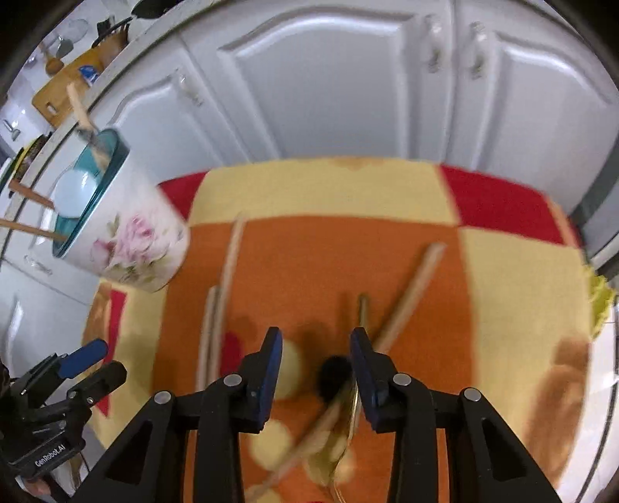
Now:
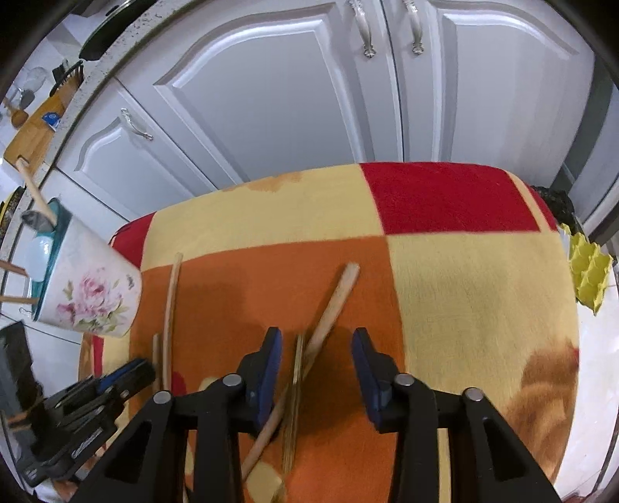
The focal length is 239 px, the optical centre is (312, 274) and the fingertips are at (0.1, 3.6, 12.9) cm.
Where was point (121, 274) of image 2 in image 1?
[172, 223]
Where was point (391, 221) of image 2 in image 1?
[469, 215]
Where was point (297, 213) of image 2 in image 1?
[380, 193]
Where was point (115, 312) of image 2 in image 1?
[157, 262]
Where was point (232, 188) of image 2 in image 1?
[308, 160]
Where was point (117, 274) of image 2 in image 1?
[168, 222]
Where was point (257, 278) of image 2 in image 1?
[335, 245]
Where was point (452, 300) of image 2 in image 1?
[515, 290]
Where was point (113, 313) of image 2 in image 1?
[155, 263]
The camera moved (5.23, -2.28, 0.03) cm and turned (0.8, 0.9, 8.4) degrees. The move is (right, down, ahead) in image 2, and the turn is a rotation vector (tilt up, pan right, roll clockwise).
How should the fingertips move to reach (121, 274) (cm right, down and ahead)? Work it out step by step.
In image 1: (172, 223)
Lens distortion: too large to triangulate
Depth ≈ 18.8 cm
Right of the camera ≈ -19.6 cm
Down from the camera ≈ 0.0 cm
Offset = (right, down, depth) - fingertips = (-19.6, 0.0, 18.8) - (0.1, 3.6, 12.9) = (-19.7, -3.6, 5.9) cm
If I closed now, would that point be between the fingertips? no
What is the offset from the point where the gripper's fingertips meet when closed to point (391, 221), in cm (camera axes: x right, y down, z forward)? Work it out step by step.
In image 1: (469, 215)
Lens distortion: too large to triangulate
Depth ≈ 15.1 cm
Right of the camera ≈ 5.3 cm
Down from the camera ≈ -3.6 cm
Offset = (right, down, depth) - fingertips = (5.3, -3.6, 15.1) - (0.1, 3.6, 12.9) = (5.2, -7.2, 2.2) cm
If I closed now, would that point be between the fingertips? no
